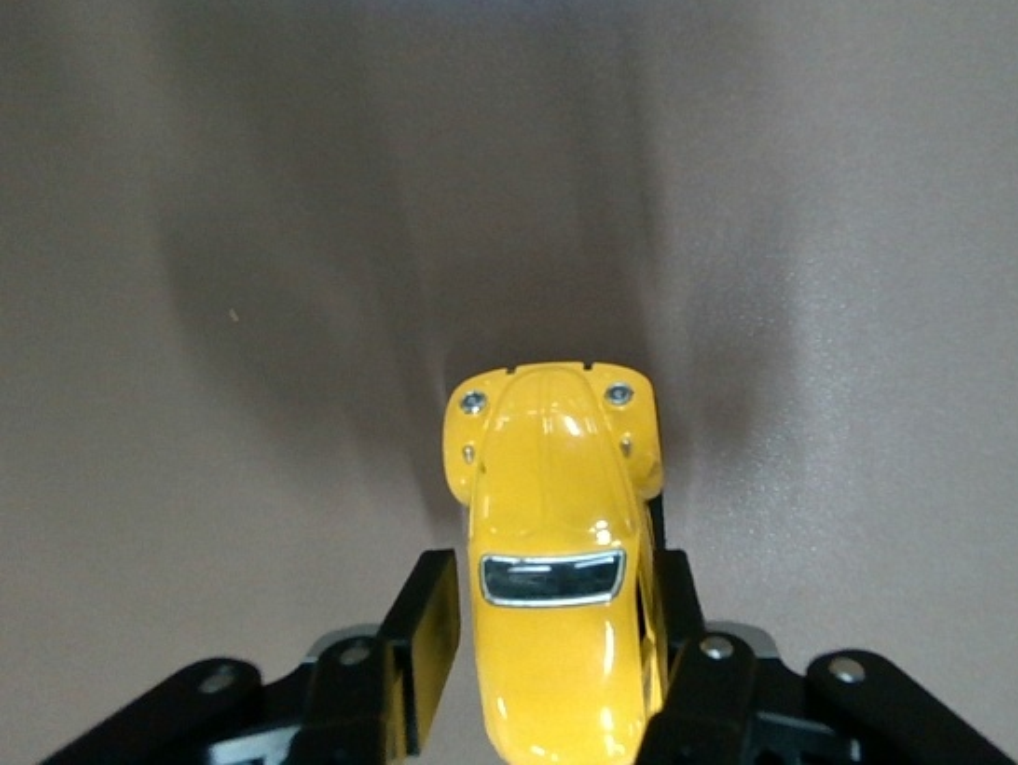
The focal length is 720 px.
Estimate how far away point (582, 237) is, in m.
0.155
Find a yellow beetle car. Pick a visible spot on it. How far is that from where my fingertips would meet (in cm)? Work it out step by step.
Where the fingertips would meet: at (553, 583), depth ≈ 16.4 cm
Yellow beetle car: at (552, 570), depth ≈ 13.3 cm
Ahead = object depth - fingertip depth = 13.3 - 16.4 = -3.1 cm
Right of the fingertips ≈ 0.2 cm
Down from the fingertips ≈ -1.4 cm
Straight-line distance = sqrt(ahead^2 + right^2 + down^2) = sqrt((-3.1)^2 + 0.2^2 + (-1.4)^2) = 3.4 cm
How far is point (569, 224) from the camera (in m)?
0.155
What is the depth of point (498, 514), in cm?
13.5
